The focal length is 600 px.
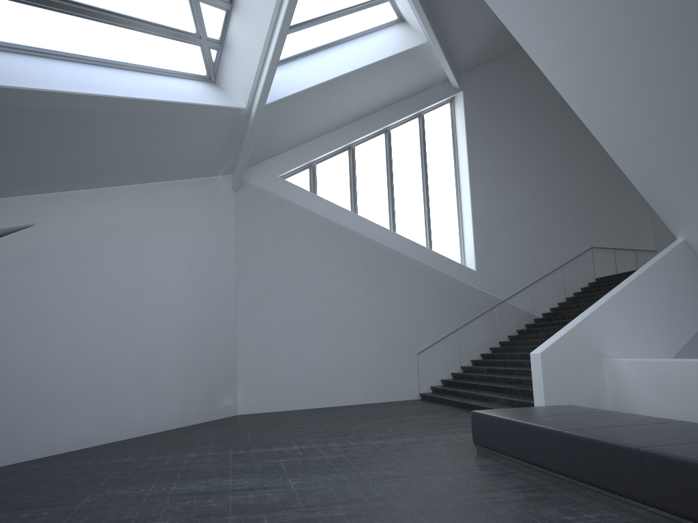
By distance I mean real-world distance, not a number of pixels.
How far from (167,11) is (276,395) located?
9034 millimetres

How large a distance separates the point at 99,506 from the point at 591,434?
4.84 meters

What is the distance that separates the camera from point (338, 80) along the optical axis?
15.3 m

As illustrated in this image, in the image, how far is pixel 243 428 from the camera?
39.0ft

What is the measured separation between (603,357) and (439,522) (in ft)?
25.6

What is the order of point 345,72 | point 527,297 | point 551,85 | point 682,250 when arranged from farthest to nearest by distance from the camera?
point 551,85 > point 527,297 > point 345,72 > point 682,250

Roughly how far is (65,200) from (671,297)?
1253 centimetres

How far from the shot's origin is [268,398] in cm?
1504

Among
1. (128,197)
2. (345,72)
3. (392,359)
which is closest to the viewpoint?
(128,197)

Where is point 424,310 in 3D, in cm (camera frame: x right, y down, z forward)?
(219, 143, 1754)

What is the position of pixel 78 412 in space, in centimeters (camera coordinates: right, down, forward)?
(-449, 251, 1004)

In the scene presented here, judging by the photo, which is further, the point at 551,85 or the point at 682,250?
the point at 551,85

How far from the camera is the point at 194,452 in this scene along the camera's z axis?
9184mm

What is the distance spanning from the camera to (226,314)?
14.6m

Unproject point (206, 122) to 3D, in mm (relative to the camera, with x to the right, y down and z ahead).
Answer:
(-2992, -2935, 12726)

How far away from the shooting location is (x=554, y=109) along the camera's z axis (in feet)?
69.8

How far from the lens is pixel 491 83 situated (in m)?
20.1

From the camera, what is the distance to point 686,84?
9595 millimetres

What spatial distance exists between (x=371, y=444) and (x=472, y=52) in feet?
45.4

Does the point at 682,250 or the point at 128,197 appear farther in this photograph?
the point at 682,250

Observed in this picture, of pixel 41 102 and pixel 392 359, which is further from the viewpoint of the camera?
pixel 392 359

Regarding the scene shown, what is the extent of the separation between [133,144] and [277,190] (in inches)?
207

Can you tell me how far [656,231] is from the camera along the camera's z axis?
2263cm
